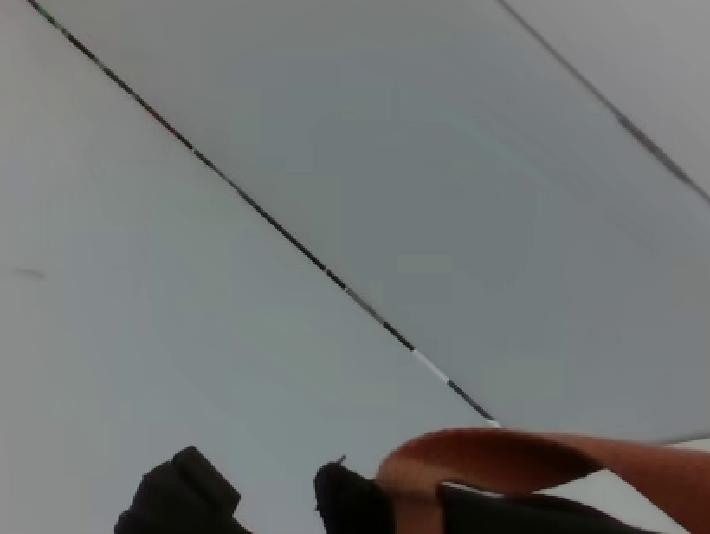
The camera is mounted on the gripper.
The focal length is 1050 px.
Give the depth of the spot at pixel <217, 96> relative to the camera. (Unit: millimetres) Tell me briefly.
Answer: In camera coordinates, the spot at pixel <217, 96> has a depth of 787 millimetres.
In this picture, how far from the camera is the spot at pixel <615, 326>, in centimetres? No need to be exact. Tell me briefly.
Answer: In camera coordinates, the spot at pixel <615, 326> has a depth of 68 centimetres.
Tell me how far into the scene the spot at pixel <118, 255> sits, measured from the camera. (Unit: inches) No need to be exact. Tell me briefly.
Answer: The distance between the lens and the spot at pixel <118, 255> is 33 inches.
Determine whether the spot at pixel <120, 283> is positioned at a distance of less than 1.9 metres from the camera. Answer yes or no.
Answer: Yes
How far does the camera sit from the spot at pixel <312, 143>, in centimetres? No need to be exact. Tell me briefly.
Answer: The distance between the lens and the spot at pixel <312, 143> is 75 centimetres.
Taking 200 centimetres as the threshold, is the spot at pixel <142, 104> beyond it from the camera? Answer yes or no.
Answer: No
